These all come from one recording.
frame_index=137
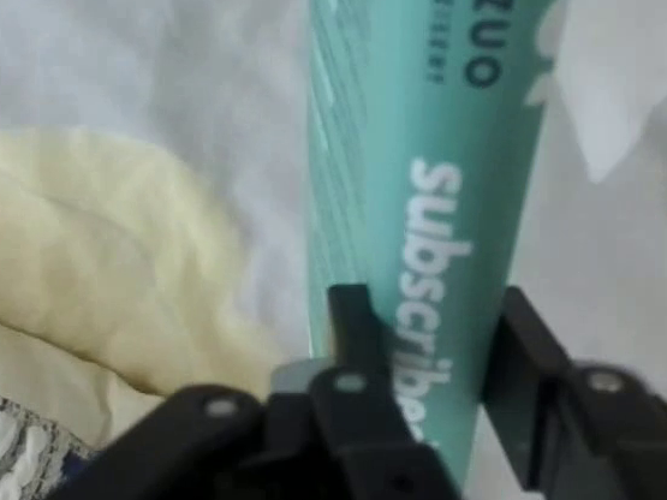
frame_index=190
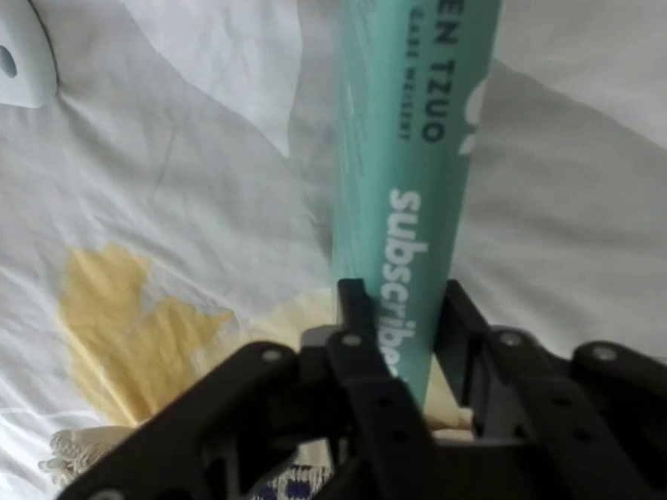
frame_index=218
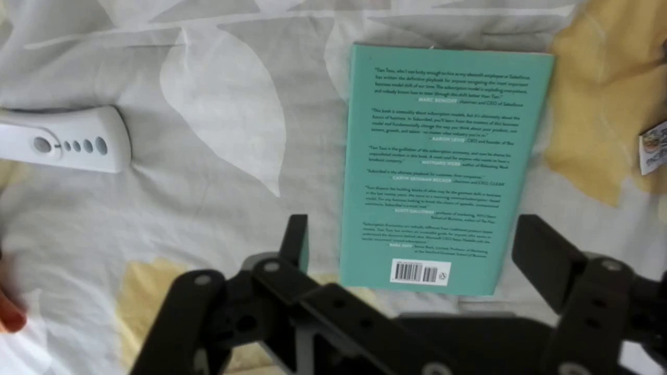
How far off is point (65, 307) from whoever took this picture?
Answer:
Around 44.6 centimeters.
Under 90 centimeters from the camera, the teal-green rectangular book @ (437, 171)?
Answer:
Yes
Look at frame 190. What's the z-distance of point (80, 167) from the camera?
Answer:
I'd estimate 34.7 centimeters.
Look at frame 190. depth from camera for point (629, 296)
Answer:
Close to 33.3 centimeters.
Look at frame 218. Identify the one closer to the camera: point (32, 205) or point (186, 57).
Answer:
point (186, 57)
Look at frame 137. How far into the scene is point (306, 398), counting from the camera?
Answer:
Roughly 12.9 centimeters from the viewpoint.
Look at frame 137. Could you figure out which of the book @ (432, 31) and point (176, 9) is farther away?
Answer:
It would be point (176, 9).
